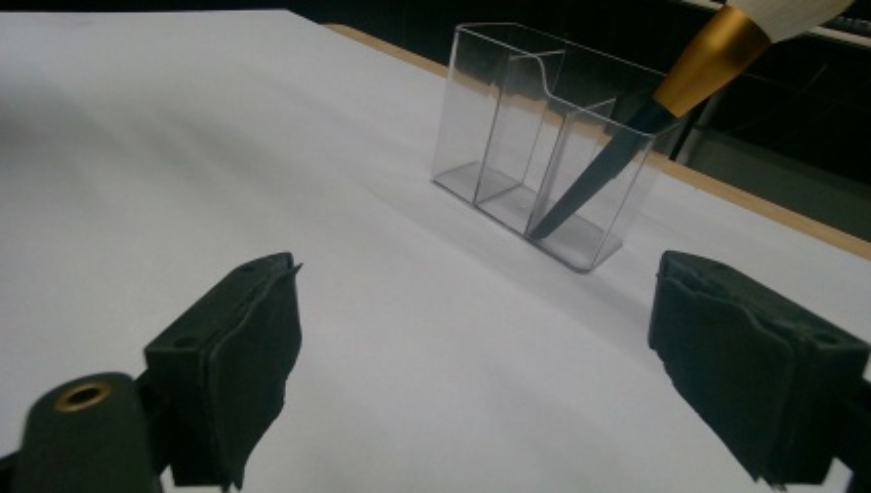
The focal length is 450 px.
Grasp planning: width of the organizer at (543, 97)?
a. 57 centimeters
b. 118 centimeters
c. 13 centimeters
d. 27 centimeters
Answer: c. 13 centimeters
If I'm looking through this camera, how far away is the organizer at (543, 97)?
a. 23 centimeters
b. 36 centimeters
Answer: a. 23 centimeters
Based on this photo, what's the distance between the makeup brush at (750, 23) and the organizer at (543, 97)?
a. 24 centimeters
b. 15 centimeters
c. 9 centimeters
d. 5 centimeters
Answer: c. 9 centimeters
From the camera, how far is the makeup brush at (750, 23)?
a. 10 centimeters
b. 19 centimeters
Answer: b. 19 centimeters
